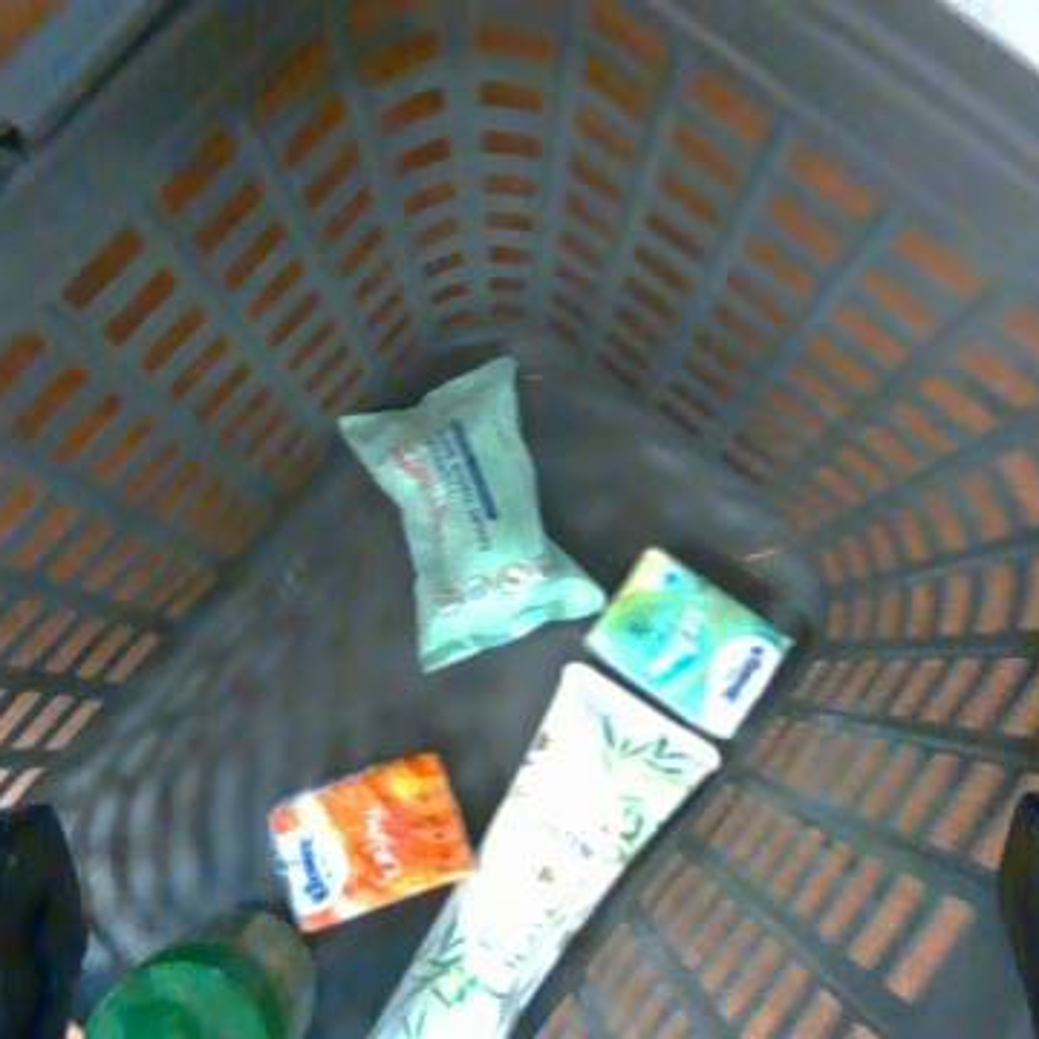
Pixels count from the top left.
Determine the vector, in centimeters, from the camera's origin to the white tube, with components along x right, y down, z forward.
2.8, 10.1, 39.3
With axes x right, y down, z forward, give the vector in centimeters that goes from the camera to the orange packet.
-7.2, 13.4, 38.7
